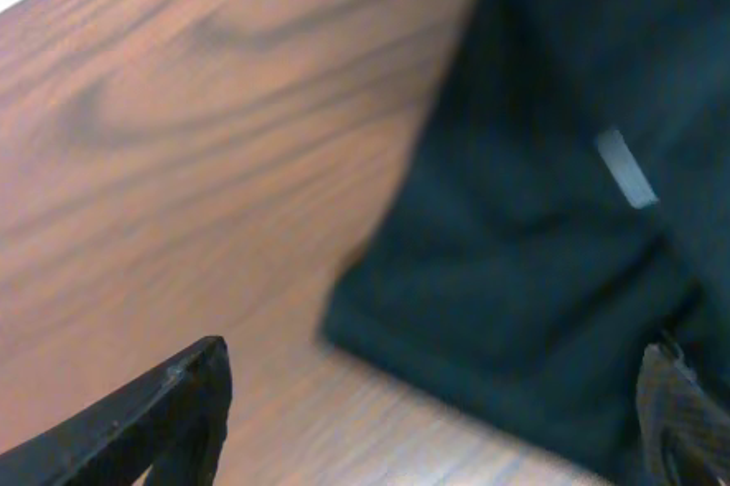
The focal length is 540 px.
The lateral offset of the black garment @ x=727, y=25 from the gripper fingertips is 11.0 cm to the right.
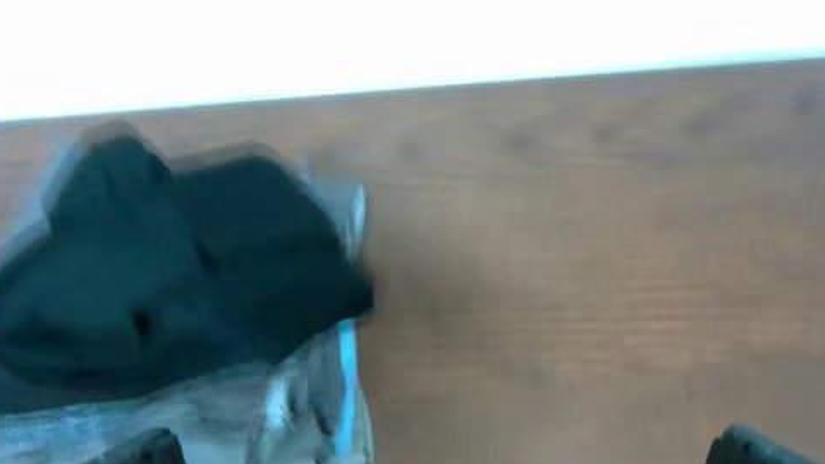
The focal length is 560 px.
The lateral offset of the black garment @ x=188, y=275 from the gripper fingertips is 14.8 cm to the left.
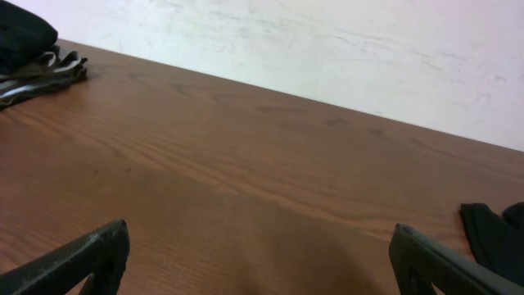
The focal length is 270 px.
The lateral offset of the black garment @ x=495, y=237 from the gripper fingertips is 28.8 cm to the right.
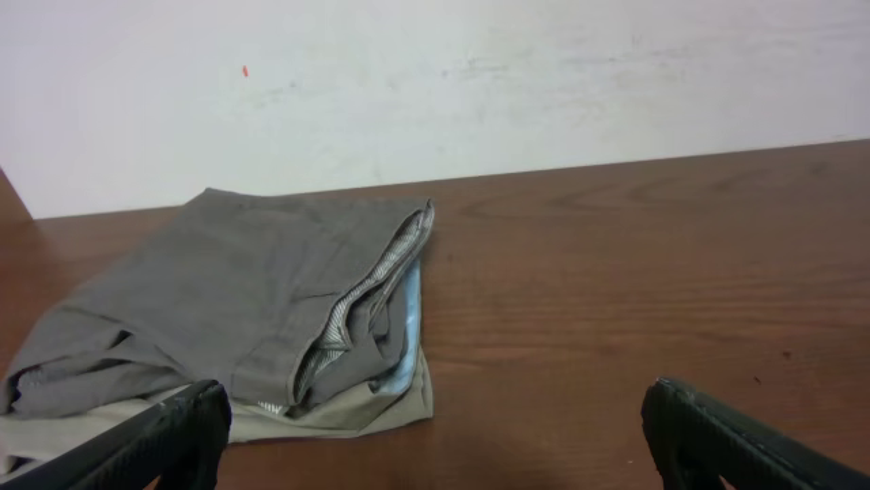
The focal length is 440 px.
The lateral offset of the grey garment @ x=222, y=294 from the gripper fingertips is 15.4 cm to the left.
